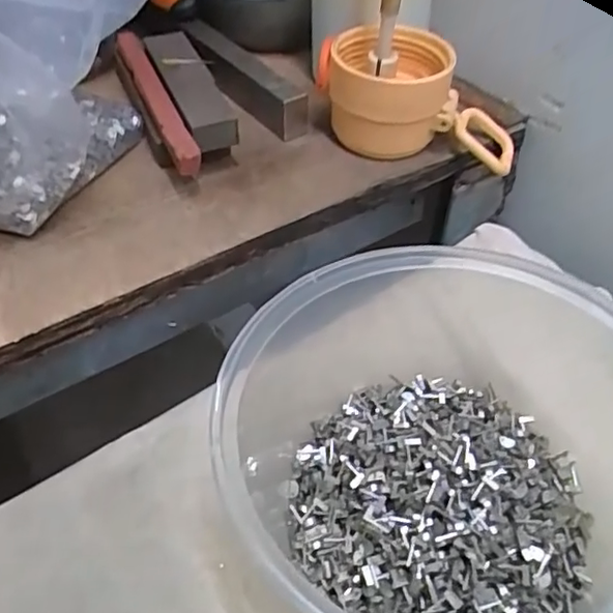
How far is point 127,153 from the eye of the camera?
0.348 meters

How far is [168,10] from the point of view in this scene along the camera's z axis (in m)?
0.406

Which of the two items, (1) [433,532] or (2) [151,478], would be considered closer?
(1) [433,532]

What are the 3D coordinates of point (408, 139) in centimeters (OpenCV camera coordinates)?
(5.4, -8.8, 33.6)

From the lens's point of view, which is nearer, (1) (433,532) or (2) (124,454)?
(1) (433,532)

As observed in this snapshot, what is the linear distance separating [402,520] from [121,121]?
0.252 m

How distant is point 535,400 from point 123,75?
0.288 meters

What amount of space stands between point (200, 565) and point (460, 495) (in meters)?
0.093

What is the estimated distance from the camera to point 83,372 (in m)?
0.315

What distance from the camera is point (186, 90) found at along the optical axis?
0.350 meters

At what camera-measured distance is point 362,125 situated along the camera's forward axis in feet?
1.087

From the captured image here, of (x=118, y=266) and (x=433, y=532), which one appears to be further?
(x=118, y=266)

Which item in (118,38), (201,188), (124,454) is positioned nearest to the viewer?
(124,454)

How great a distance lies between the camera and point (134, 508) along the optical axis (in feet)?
0.783

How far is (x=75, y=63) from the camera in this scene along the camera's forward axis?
277 millimetres

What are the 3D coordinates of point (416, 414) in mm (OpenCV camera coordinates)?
(42, 41, 240)

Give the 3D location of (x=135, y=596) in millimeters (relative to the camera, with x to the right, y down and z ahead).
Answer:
(-57, 97, 214)

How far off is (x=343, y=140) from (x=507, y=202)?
12.4 centimetres

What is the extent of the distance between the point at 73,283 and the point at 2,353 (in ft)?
0.137

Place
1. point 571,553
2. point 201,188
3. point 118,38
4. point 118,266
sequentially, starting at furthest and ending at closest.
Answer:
point 118,38
point 201,188
point 118,266
point 571,553

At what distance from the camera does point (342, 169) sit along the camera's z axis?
1.124 ft

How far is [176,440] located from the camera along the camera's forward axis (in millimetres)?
263
